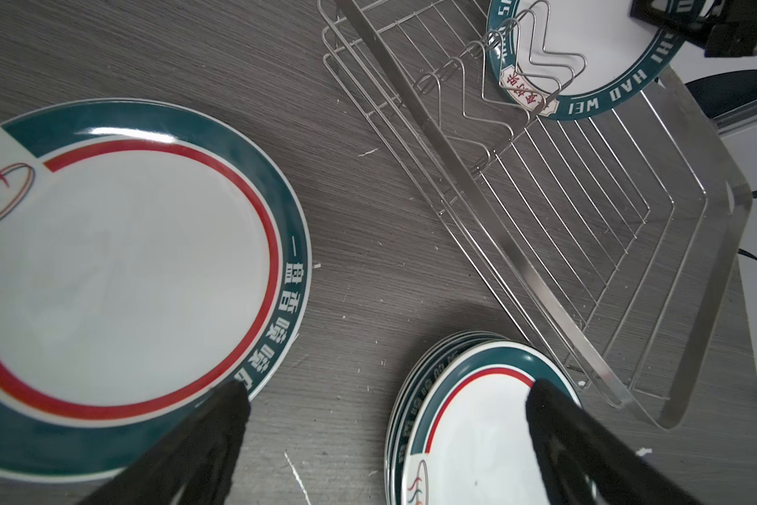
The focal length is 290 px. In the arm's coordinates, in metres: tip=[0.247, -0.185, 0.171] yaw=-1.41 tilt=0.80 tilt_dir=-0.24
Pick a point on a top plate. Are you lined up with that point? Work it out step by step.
Top plate: pixel (628, 49)
Where the gripper would land if lowered straight down: (308, 348)
Error right in the image ≈ 0.280 m
Error up in the image ≈ 0.260 m
Image right, in the arm's axes = (cos(yaw), sin(yaw)) = (cos(-1.41), sin(-1.41)) = (0.160, -0.987)
Image up, in the arm's axes = (-sin(yaw), cos(yaw)) = (0.987, 0.160)
Move = error right × image right + error up × image up = 0.280 × (0.160, -0.987) + 0.260 × (0.987, 0.160) = (0.301, -0.235) m
New position = tip + move = (0.247, -0.185) + (0.301, -0.235) = (0.548, -0.420) m
Distance to move = √(0.301² + (-0.235)²) = 0.382 m
Lined up (within 0.02 m)? 0.382 ≥ 0.02, so no
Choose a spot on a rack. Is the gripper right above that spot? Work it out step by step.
Rack: pixel (593, 215)
Where the gripper would land if lowered straight down: (308, 348)
Error right in the image ≈ 0.366 m
Error up in the image ≈ 0.141 m
Image right, in the arm's axes = (cos(yaw), sin(yaw)) = (cos(-1.41), sin(-1.41)) = (0.160, -0.987)
Image up, in the arm's axes = (-sin(yaw), cos(yaw)) = (0.987, 0.160)
Move = error right × image right + error up × image up = 0.366 × (0.160, -0.987) + 0.141 × (0.987, 0.160) = (0.198, -0.339) m
New position = tip + move = (0.247, -0.185) + (0.198, -0.339) = (0.445, -0.524) m
Distance to move = √(0.198² + (-0.339)²) = 0.393 m
Lined up (within 0.02 m)? 0.393 ≥ 0.02, so no
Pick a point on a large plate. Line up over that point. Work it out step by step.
Large plate: pixel (132, 250)
Where the gripper would land if lowered straight down: (308, 348)
Error right in the image ≈ -0.118 m
Error up in the image ≈ 0.064 m
Image right, in the arm's axes = (cos(yaw), sin(yaw)) = (cos(-1.41), sin(-1.41)) = (0.160, -0.987)
Image up, in the arm's axes = (-sin(yaw), cos(yaw)) = (0.987, 0.160)
Move = error right × image right + error up × image up = -0.118 × (0.160, -0.987) + 0.064 × (0.987, 0.160) = (0.044, 0.127) m
New position = tip + move = (0.247, -0.185) + (0.044, 0.127) = (0.291, -0.058) m
Distance to move = √(0.044² + 0.127²) = 0.134 m
Lined up before the move (within 0.02 m)? 0.134 ≥ 0.02, so no
